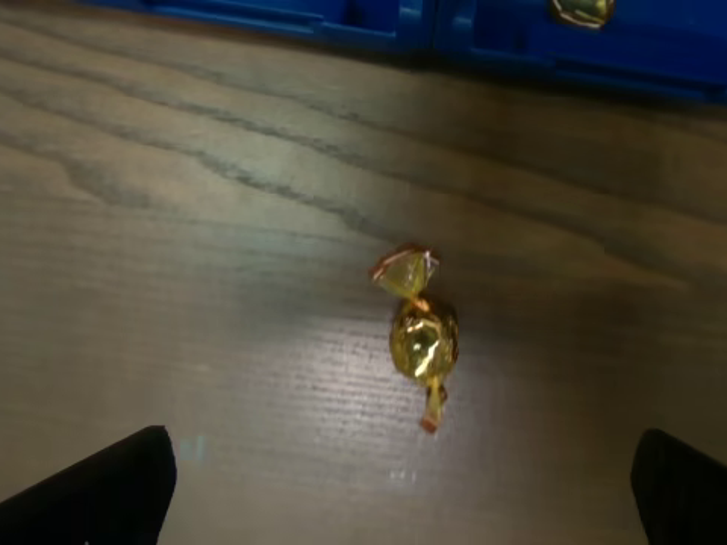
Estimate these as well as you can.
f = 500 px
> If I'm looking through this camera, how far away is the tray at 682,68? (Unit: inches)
4.7 inches.
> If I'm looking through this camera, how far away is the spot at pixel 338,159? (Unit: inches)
6.4 inches.
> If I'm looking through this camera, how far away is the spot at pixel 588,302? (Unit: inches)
6.4 inches.
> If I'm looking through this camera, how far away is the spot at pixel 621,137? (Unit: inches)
6.0 inches.
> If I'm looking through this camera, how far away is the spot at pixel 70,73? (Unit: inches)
6.5 inches.
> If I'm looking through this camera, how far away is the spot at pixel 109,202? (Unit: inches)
6.8 inches.
